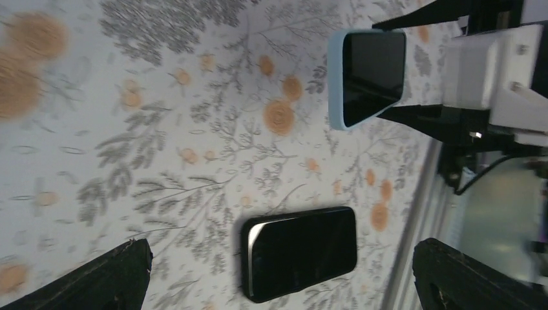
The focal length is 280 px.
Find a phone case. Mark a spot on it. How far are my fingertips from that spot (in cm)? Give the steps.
Where the fingertips would meet: pixel (280, 255), depth ≈ 9.5 cm
Phone case: pixel (337, 72), depth ≈ 19.4 cm
Ahead = object depth − fingertip depth = 19.4 − 9.5 = 9.9 cm
Right of the fingertips ≈ 4.1 cm
Down from the fingertips ≈ -9.2 cm
Straight-line distance = √(ahead² + right² + down²) = √(9.9² + 4.1² + (-9.2)²) = 14.1 cm
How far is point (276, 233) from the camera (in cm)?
27.1
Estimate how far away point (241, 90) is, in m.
0.274
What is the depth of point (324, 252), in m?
0.303
